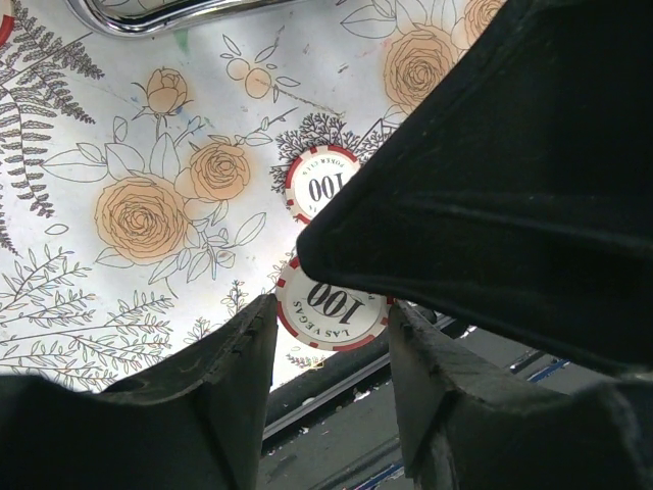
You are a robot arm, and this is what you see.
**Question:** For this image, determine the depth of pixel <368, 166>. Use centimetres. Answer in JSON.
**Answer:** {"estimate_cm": 9.4}

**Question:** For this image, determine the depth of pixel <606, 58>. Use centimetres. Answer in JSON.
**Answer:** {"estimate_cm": 6.6}

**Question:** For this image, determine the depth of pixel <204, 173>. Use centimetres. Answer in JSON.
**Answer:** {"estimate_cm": 20.1}

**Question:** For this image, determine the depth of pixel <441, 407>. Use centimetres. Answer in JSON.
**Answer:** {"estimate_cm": 6.6}

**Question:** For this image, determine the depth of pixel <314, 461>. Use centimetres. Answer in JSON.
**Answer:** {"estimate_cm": 26.0}

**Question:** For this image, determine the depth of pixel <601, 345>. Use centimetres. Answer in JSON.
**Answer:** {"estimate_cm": 7.7}

